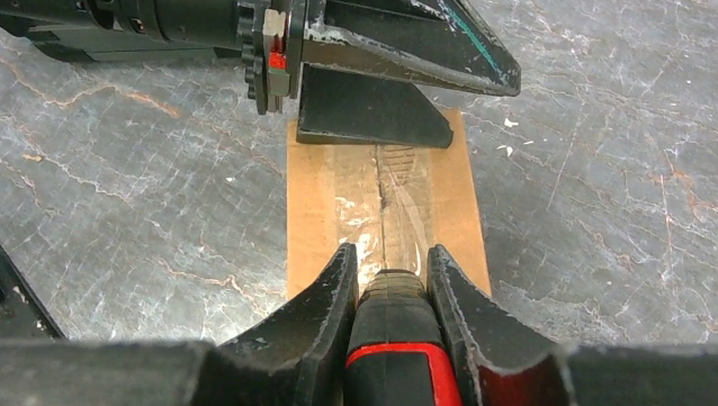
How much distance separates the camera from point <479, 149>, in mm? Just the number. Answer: 379
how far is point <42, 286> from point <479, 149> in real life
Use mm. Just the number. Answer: 348
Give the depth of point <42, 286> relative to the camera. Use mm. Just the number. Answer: 383
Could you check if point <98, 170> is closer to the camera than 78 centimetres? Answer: yep
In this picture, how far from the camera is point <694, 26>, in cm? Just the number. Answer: 39.5
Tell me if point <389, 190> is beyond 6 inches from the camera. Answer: yep
